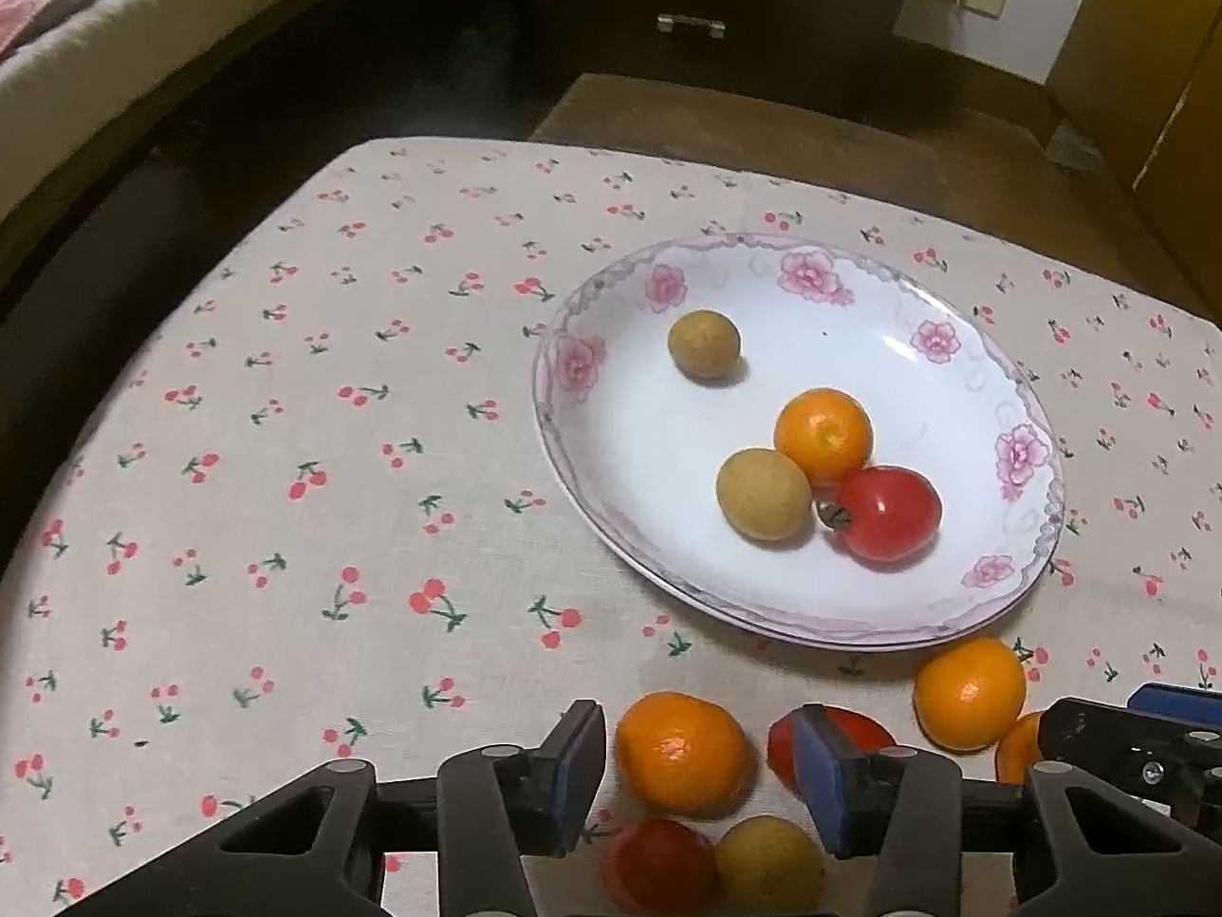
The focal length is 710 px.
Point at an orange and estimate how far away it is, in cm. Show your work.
Position in the image: (685, 754)
Opposite edges: (678, 817), (694, 696)
Apparent span = √((694 - 678)² + (817 - 696)²) = 122 px
Real span ≈ 3.1 cm
Depth = focal length · real span / apparent span = 710 · 3.1 / 122 = 18.0 cm
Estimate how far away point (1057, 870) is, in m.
0.07
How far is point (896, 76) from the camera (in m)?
1.14
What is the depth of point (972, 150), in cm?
107.5
